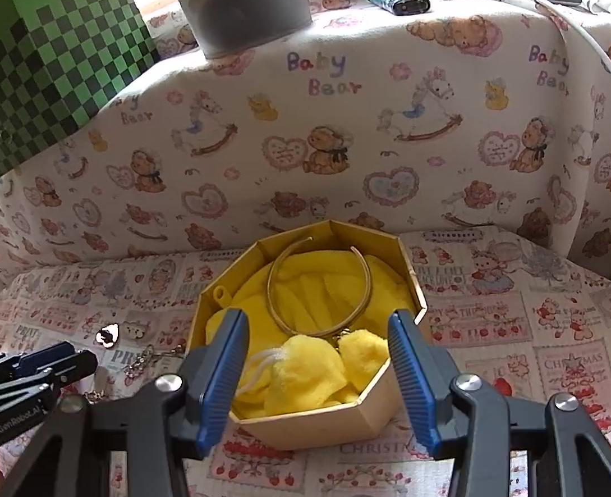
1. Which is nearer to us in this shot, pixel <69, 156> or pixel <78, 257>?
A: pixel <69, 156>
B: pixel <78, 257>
A: pixel <69, 156>
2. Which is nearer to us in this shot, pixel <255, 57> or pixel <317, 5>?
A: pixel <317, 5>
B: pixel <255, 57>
B: pixel <255, 57>
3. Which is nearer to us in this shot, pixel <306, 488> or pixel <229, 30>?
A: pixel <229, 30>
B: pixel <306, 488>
B: pixel <306, 488>
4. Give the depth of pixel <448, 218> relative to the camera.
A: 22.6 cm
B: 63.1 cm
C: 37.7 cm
A: 22.6 cm
